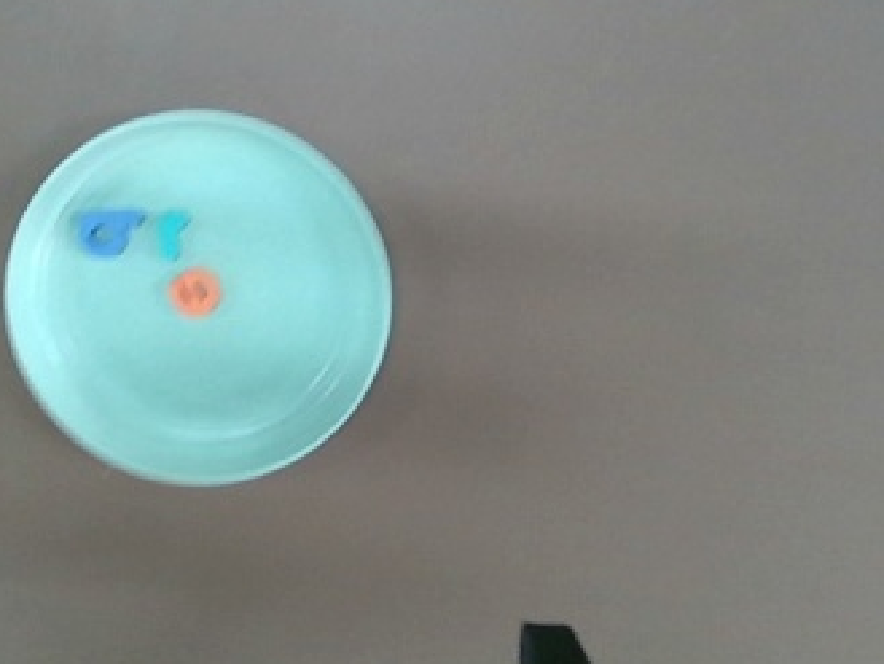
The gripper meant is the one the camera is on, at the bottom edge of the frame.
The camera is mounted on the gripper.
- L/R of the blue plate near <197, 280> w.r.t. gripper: left
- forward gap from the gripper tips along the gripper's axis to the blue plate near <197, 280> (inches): 16
